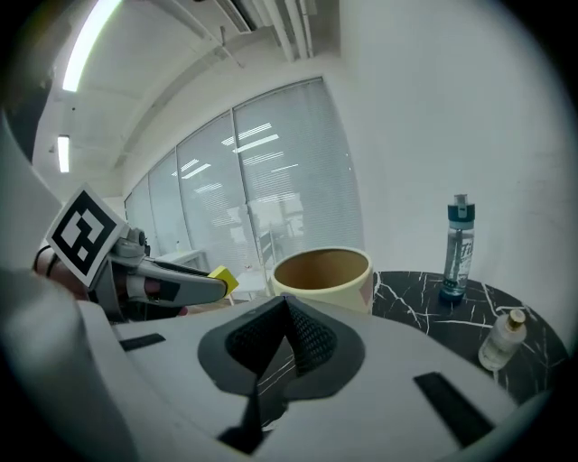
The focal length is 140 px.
**Question:** Find the depth of pixel (188, 213). No need to be exact. Write numbers in words.
**Answer:** One hundred sixty-eight centimetres

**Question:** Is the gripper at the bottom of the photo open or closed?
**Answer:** Open at least partway

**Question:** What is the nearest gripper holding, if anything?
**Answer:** Nothing that can be seen

**Question:** Pick the farther one: pixel (364, 222) or pixel (218, 165).
**Answer:** Pixel (218, 165)

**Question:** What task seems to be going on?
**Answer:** A gripper seems to be working with items at a round black marble table, though the exact task isn't clear.

**Question:** Pixel (292, 276) is how far from the camera? No need to be exact. Write numbers in words.
**Answer:** Twenty-nine centimetres

**Question:** Which one is farther, camera-wise: the container at (324, 278) or pixel (253, 252)?
**Answer:** Pixel (253, 252)

